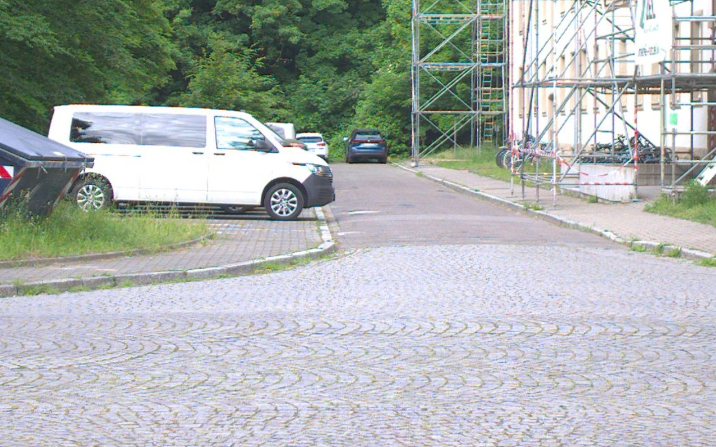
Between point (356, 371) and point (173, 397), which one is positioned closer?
point (173, 397)

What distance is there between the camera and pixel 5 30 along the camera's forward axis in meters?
60.2

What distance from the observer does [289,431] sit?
11.0 meters

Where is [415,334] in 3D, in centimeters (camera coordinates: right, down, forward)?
(41, 78, 1578)

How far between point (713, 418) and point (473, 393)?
159cm

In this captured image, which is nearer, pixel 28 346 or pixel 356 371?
pixel 356 371

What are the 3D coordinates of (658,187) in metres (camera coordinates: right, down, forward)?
(5.83, -0.70, 43.12)

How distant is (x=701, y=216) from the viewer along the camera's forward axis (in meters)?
36.1

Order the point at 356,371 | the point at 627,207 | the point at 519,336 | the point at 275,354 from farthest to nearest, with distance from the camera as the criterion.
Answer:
1. the point at 627,207
2. the point at 519,336
3. the point at 275,354
4. the point at 356,371

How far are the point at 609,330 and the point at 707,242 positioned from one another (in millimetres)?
13669

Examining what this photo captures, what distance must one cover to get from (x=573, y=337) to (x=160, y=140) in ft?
78.6

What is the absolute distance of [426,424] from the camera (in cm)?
1118

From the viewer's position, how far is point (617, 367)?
1405 cm

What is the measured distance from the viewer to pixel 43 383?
12.9m

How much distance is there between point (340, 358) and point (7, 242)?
1088 cm

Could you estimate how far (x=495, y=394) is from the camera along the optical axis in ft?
41.2

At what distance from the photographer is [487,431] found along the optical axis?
11.0 m

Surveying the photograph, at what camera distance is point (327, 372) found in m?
13.6

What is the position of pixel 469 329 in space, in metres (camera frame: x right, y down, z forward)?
(0.80, 0.76, 16.12)

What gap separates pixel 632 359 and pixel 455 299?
490 cm

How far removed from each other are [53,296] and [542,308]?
460 centimetres

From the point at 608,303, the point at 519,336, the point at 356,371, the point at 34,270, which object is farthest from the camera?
the point at 34,270

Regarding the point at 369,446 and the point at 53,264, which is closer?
the point at 369,446
